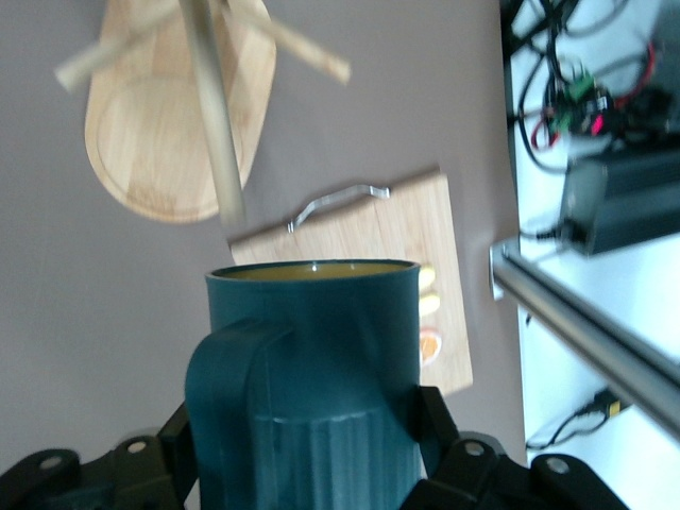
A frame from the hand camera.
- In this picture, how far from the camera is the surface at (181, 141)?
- Approximately 35.9 cm.
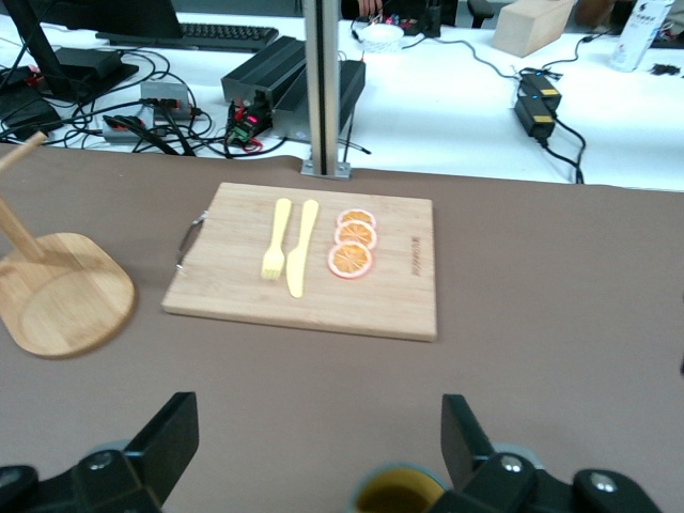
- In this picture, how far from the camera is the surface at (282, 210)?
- Approximately 59.9 cm.
